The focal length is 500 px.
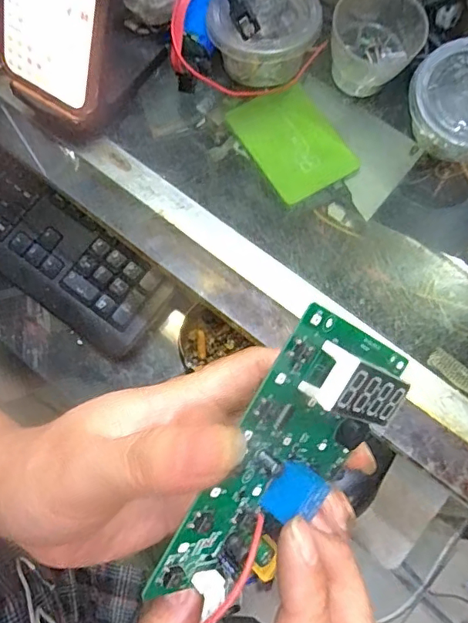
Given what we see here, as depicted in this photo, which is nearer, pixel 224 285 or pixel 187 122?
pixel 224 285

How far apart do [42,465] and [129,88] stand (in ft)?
0.964

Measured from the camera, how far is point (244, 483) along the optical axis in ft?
0.579

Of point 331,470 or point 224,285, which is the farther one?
point 224,285

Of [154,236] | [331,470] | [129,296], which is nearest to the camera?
[331,470]

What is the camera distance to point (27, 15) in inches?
13.19

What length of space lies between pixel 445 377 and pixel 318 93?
0.846 ft

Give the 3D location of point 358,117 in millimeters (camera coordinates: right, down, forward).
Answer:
(103, -161, 423)

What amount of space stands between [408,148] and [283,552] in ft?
1.146

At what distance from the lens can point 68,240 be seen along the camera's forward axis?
18.15 inches

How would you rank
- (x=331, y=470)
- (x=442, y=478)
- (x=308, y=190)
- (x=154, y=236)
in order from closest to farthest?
(x=331, y=470) < (x=442, y=478) < (x=154, y=236) < (x=308, y=190)

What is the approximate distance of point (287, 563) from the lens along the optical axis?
16.9 cm

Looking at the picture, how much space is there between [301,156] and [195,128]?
3.48 inches

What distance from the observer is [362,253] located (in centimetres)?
35.1

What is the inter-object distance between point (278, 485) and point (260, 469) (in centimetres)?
1.5

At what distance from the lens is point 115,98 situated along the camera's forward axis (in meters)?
0.369

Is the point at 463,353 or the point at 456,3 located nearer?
the point at 463,353

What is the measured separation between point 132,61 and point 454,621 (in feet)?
3.692

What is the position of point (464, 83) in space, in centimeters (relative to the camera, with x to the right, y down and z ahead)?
(15.5, -15.4, 34.5)

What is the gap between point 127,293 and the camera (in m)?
0.446

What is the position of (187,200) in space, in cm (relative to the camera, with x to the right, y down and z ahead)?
(-3.3, -7.9, 36.1)

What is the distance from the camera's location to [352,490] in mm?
395

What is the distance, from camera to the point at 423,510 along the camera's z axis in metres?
0.410
